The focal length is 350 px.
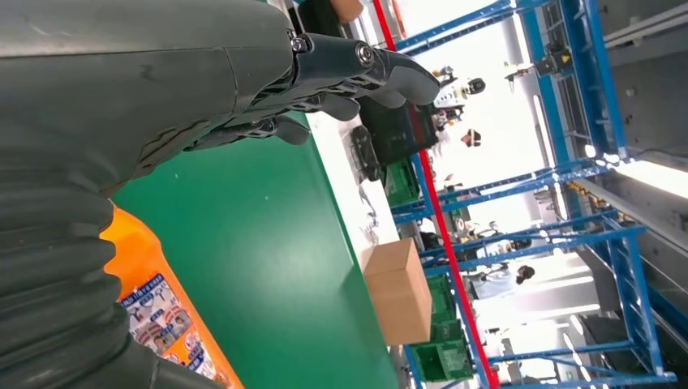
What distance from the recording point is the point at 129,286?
10.01 inches
